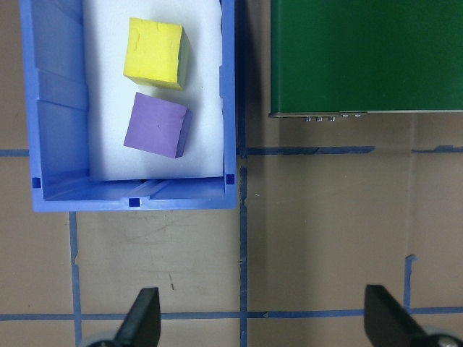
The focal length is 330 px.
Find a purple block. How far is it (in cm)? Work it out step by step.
Pixel: (158, 126)
Opposite edges: (130, 119), (184, 133)
Span in the image = √((184 − 130)² + (133 − 119)²) = 56 px
True span ≈ 6.1 cm
Depth = focal length × true span ÷ span in the image = 330 × 6.1 ÷ 56 = 35.9 cm
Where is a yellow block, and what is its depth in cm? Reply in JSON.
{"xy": [155, 53], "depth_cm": 36.2}
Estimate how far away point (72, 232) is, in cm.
47.4
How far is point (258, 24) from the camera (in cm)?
44.7
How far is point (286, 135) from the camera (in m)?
0.462
